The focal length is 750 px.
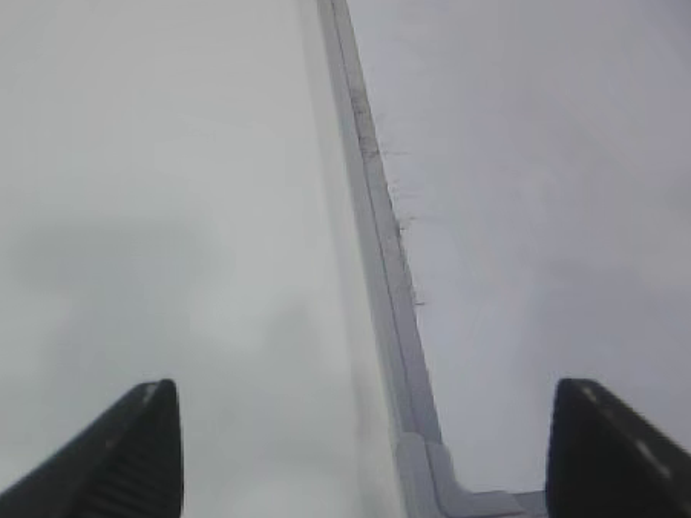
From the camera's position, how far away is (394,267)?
0.38m

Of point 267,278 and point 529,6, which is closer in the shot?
point 267,278

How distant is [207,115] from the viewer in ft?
1.44

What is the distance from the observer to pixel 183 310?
1.184 ft

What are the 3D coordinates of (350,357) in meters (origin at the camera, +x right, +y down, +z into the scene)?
(0.002, 0.046, 0.349)

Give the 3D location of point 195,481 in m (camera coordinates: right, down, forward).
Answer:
(-0.062, 0.091, 0.314)

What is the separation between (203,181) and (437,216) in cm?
12.8

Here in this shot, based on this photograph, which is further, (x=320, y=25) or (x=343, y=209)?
(x=320, y=25)

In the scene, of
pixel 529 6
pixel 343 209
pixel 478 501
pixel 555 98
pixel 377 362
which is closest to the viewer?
pixel 478 501

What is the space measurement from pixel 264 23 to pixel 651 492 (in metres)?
0.45

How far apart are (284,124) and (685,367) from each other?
0.807ft

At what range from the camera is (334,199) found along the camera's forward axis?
1.325ft

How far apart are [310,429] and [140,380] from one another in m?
0.08

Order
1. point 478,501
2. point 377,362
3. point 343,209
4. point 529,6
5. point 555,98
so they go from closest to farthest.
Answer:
point 478,501 < point 377,362 < point 343,209 < point 555,98 < point 529,6

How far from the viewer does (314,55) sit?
1.552 ft

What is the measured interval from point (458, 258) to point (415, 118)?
0.10m

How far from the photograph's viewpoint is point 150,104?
1.451 feet

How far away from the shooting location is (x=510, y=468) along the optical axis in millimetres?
319

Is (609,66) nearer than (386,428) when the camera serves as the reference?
No

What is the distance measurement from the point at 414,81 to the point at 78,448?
0.39m

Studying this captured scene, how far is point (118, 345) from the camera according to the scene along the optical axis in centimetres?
34.9

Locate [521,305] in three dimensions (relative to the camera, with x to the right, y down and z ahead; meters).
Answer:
(0.085, 0.023, 0.366)

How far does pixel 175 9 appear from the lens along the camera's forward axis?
0.49 m
